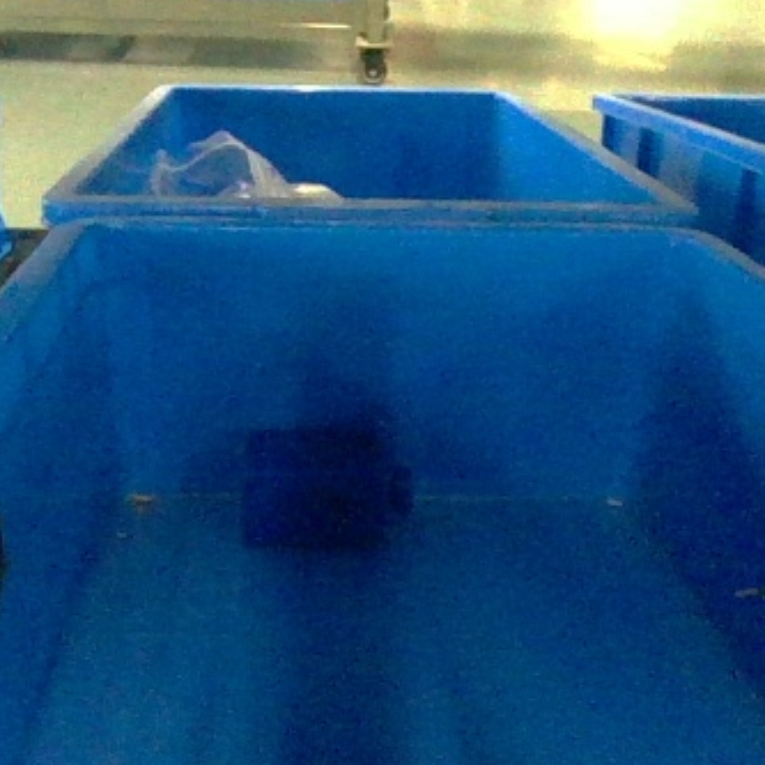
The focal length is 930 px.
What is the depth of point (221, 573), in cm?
45.6
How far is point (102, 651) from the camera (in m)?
0.41
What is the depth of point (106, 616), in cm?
42.6
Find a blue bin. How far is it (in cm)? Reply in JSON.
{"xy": [524, 161], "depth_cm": 79.5}
